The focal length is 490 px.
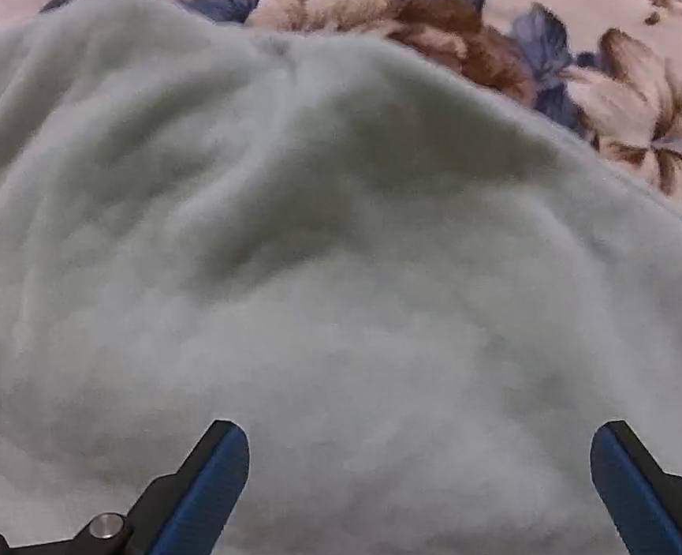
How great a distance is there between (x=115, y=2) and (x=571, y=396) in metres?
0.261

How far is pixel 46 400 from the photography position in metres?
0.158

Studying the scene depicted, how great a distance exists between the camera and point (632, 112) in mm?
208

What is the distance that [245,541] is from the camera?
5.87 inches

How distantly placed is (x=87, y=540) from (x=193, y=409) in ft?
0.269

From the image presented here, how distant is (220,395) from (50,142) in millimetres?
134

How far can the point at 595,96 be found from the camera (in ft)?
0.687

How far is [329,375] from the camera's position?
0.152m

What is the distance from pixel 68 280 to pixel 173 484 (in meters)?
0.110

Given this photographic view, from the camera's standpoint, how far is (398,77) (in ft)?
0.555

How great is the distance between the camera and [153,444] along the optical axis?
15.4 cm

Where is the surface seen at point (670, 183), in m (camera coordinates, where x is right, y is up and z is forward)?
(0.165, 0.050, 0.201)

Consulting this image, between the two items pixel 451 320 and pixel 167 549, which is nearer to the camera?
pixel 167 549

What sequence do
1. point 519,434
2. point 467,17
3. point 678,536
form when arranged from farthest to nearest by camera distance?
point 467,17 → point 519,434 → point 678,536

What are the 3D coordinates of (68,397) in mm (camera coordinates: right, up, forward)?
(-104, -43, 157)

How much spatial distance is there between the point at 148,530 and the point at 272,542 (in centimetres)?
9.0

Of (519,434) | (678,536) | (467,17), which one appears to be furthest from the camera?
(467,17)

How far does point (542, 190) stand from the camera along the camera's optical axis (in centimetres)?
17.3

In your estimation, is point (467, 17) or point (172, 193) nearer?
point (172, 193)

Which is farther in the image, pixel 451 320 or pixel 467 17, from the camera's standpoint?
pixel 467 17

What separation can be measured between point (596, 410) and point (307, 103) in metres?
0.155

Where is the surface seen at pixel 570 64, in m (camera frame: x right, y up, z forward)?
(0.114, 0.112, 0.213)

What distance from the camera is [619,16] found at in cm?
21.9
